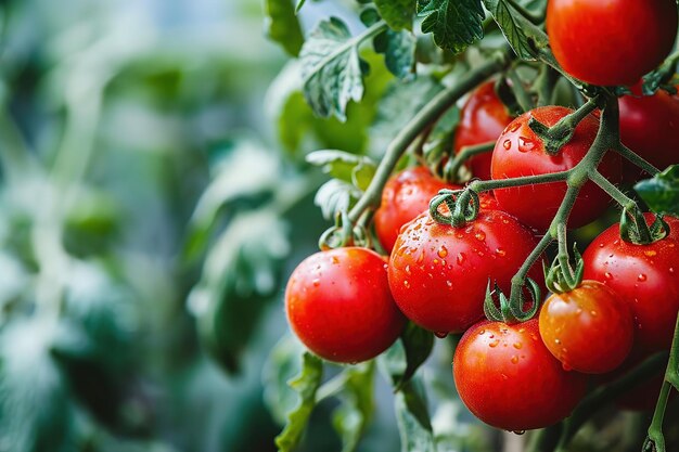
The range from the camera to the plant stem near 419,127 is 50.5 centimetres.
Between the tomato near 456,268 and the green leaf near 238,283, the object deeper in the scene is the green leaf.
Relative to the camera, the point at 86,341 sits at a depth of 88.7 centimetres.
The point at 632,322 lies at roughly 42.4 centimetres from the camera.
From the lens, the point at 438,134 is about 51.8 centimetres away.
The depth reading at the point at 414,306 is 45.4 centimetres.
